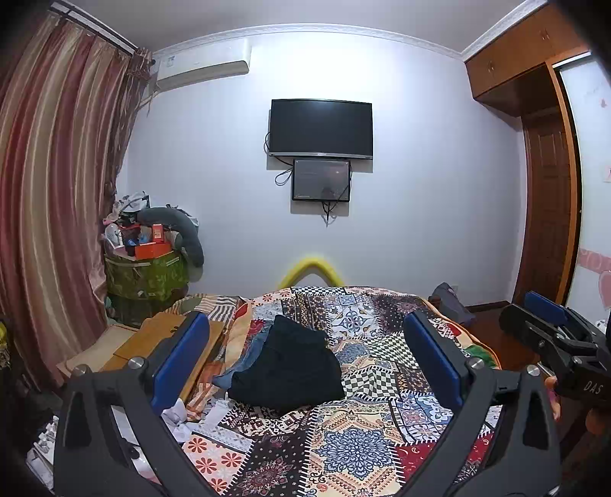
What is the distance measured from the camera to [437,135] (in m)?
1.534

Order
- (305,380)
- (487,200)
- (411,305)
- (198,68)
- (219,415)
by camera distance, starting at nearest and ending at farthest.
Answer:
(219,415) → (305,380) → (411,305) → (198,68) → (487,200)

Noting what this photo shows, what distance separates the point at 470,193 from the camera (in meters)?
1.621

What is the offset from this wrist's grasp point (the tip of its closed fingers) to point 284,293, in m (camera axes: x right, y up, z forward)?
(-0.089, -0.159, 0.838)

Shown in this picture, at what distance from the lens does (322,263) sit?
5.649ft

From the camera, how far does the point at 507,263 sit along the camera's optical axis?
174.9 cm

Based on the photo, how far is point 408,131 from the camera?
153.9 centimetres

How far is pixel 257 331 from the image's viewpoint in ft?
2.461

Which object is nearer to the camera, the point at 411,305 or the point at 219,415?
the point at 219,415

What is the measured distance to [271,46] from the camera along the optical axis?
55.12 inches

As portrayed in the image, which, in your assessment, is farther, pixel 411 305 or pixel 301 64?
pixel 301 64

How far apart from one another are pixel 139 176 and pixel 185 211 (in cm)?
59.9

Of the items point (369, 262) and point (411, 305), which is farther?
point (369, 262)

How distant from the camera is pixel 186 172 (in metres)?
1.603

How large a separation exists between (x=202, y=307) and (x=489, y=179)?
240.3 cm

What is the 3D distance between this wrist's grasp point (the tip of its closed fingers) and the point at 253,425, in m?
0.470

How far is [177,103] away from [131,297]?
1579 mm

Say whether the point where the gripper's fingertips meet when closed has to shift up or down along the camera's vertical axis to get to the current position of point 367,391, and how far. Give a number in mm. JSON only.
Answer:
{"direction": "down", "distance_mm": 288}

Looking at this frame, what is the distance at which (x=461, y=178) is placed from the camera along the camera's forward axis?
159.8 centimetres

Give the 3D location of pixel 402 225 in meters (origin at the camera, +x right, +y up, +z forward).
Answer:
(0.732, 0.163, 1.684)

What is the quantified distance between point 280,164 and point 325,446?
1621 mm

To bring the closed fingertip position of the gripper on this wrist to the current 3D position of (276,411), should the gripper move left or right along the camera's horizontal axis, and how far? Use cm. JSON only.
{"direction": "left", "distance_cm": 7.2}

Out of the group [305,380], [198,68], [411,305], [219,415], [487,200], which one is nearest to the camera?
[219,415]

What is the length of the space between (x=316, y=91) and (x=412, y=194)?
1.069 meters

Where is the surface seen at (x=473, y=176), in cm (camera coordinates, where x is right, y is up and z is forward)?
(144.4, 61.0, 159.0)

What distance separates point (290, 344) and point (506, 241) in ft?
7.568

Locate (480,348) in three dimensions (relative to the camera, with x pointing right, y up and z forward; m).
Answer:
(0.562, -0.326, 0.551)
